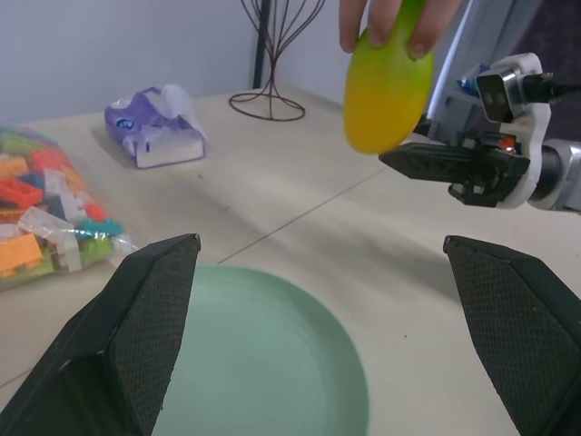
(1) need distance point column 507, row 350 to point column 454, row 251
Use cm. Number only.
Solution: 2.7
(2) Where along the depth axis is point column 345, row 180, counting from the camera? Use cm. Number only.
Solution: 50.1
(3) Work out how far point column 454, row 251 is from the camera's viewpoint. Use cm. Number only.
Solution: 9.4
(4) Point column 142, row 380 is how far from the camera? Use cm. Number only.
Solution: 6.5
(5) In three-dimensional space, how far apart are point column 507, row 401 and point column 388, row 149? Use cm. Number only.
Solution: 21.8
